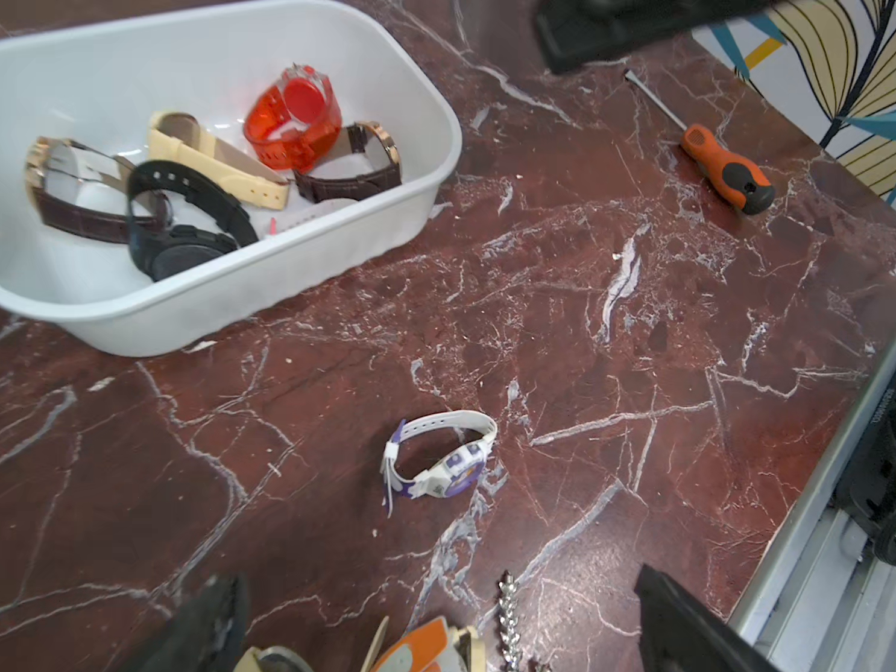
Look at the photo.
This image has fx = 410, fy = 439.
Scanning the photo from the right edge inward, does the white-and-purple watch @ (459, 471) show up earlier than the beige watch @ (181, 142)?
yes
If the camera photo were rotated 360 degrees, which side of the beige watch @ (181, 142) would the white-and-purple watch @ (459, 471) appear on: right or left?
right
